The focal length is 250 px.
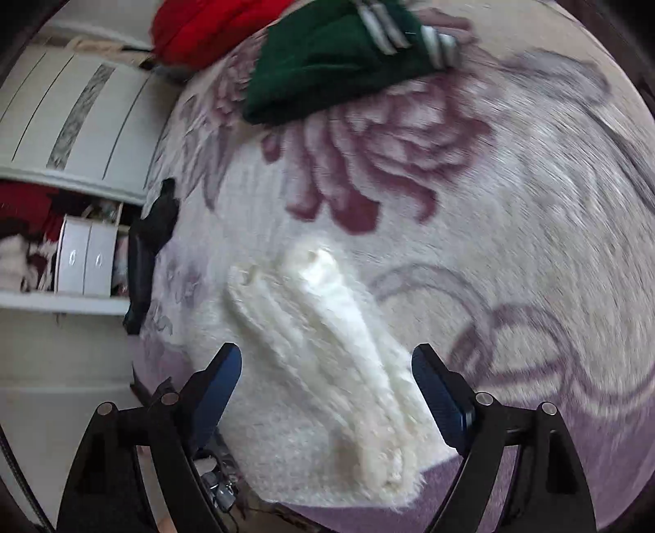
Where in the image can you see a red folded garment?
[213, 29]

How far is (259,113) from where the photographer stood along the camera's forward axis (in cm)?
37.0

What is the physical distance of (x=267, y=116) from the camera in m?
0.379

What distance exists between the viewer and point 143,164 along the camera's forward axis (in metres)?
0.955

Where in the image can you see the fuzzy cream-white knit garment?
[327, 369]
